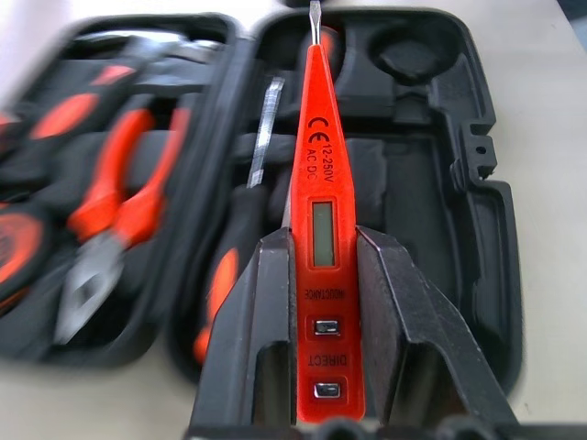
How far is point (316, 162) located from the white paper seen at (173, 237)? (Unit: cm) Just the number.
not in the image
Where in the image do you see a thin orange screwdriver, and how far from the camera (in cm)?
(316, 229), 9.2 cm
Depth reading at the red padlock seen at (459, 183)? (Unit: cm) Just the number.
not in view
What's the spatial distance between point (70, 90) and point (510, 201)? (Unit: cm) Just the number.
26.1
